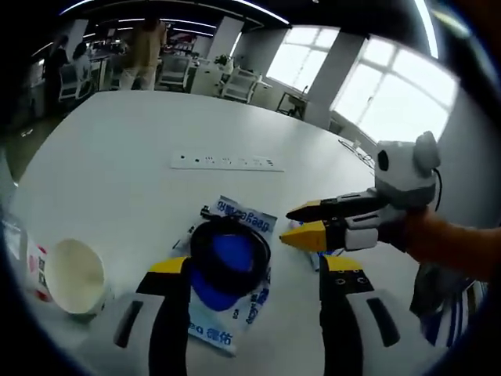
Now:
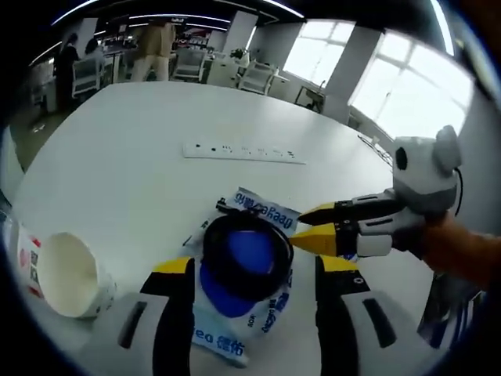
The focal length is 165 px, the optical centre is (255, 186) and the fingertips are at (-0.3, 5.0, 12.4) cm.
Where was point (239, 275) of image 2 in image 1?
[222, 272]
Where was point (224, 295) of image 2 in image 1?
[211, 291]
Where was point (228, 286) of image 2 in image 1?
[214, 282]
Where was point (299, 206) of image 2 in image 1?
[275, 211]
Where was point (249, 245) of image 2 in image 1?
[231, 247]
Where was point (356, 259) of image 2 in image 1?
[339, 253]
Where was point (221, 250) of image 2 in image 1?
[207, 251]
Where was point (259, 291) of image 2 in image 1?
[241, 287]
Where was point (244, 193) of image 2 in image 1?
[225, 200]
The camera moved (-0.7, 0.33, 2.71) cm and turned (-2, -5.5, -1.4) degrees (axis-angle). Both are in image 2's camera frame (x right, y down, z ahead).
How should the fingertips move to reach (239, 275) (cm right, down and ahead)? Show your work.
Match in image 1: (222, 272)
Lens distortion: too large to triangulate
Estimated depth ≈ 15.0 cm
Right of the camera ≈ -1.6 cm
Down from the camera ≈ 9.1 cm
From the fingertips = (right, down, depth) - fingertips = (-1.6, 9.1, 15.0) - (-0.3, 5.0, 12.4) = (-1.3, 4.1, 2.6) cm
Between the fingers? no
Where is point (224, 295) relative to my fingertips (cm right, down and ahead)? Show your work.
Match in image 1: (211, 291)
Lens distortion: large, but it has little effect on this depth
Without the rotation = (211, 291) rotated by (2, 5.5, 1.4) degrees = (226, 280)
Parallax in y = 280 - 295 = -15 px
Pixels from centre = 280 - 186 = 94 px
Depth = (focal length * move down - pixels from centre * move ahead) / parallax = (165 * 0.33 - 94 * 2.71) / (-15) = (54.45 - 254.74) / (-15) = -200.29 / (-15) = 13.4 cm
Right of the camera ≈ -3.0 cm
Down from the camera ≈ 10.8 cm
From the fingertips = (right, down, depth) - fingertips = (-3.0, 10.8, 13.4) - (-0.3, 5.0, 12.4) = (-2.7, 5.8, 1.0) cm
Between the fingers? no
